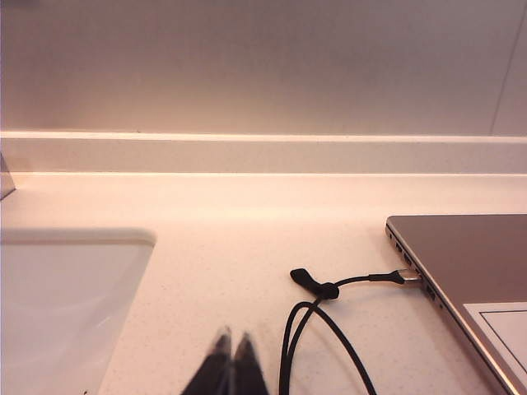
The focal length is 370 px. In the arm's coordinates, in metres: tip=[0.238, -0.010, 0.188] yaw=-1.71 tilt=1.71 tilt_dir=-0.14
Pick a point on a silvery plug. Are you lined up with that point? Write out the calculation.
Silvery plug: pixel (408, 277)
Spot straight below the gripper: below the picture
Error right in the picture ≈ 0.118 m
Error up in the picture ≈ 0.182 m
Picture right, in the arm's axes = (cos(yaw), sin(yaw)) = (cos(-1.71), sin(-1.71)) = (-0.139, -0.990)
Picture up, in the arm's axes = (-sin(yaw), cos(yaw)) = (0.990, -0.139)
Move = error right × picture right + error up × picture up = 0.118 × (-0.139, -0.990) + 0.182 × (0.990, -0.139) = (0.164, -0.142) m
Target = tip + move = (0.238, -0.010) + (0.164, -0.142) = (0.402, -0.152) m
Length of the move = √(0.164² + (-0.142)²) = 0.217 m
Lined up (within 0.02 m)? 0.217 ≥ 0.02, so no
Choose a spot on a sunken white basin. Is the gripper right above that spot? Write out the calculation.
Sunken white basin: pixel (66, 304)
Spot straight below the gripper: below the picture
Error right in the picture ≈ -0.144 m
Error up in the picture ≈ 0.158 m
Picture right, in the arm's axes = (cos(yaw), sin(yaw)) = (cos(-1.71), sin(-1.71)) = (-0.139, -0.990)
Picture up, in the arm's axes = (-sin(yaw), cos(yaw)) = (0.990, -0.139)
Move = error right × picture right + error up × picture up = -0.144 × (-0.139, -0.990) + 0.158 × (0.990, -0.139) = (0.176, 0.121) m
Target = tip + move = (0.238, -0.010) + (0.176, 0.121) = (0.414, 0.111) m
Length of the move = √(0.176² + 0.121²) = 0.214 m
Lined up (within 0.02 m)? 0.214 ≥ 0.02, so no
